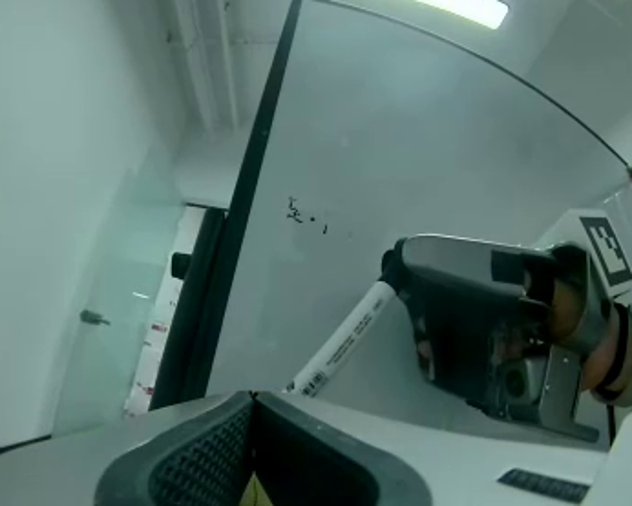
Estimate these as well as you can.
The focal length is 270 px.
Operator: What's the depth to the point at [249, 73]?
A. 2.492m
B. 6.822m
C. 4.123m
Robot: A.
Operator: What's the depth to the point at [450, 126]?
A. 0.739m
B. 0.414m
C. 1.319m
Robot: B.
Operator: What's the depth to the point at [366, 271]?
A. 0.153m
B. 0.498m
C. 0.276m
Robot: C.
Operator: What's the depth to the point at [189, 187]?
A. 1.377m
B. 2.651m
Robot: B.
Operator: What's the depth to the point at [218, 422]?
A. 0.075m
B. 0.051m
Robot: A.
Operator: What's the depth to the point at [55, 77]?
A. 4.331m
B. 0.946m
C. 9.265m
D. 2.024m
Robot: B.
